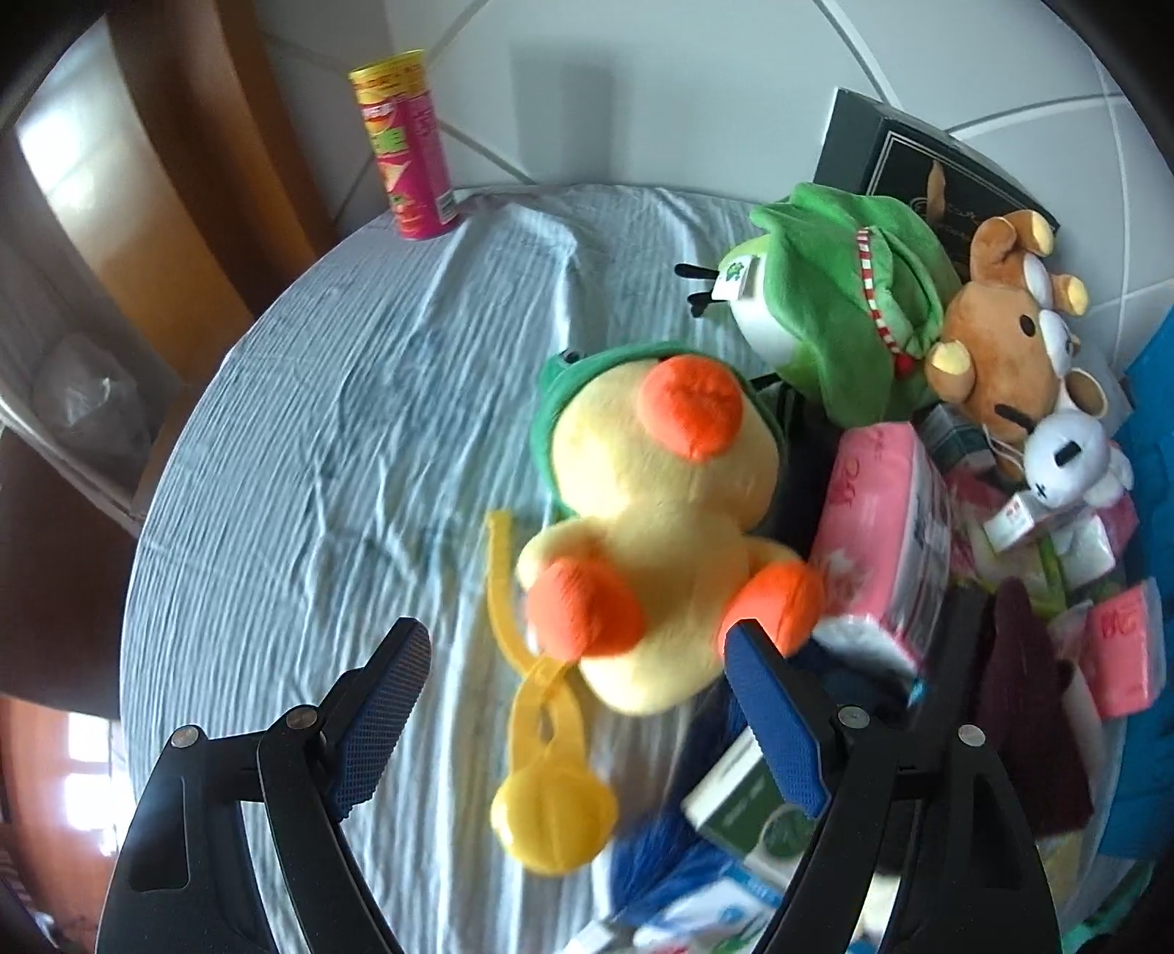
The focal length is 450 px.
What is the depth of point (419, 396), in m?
0.303
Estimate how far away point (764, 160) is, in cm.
37.9
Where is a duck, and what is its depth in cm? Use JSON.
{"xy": [654, 529], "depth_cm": 17.5}
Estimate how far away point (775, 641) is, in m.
0.151
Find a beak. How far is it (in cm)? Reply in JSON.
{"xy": [694, 412], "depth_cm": 17.3}
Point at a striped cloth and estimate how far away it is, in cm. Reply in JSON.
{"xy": [309, 456], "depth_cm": 28.7}
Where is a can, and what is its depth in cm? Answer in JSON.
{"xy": [408, 147], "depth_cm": 29.5}
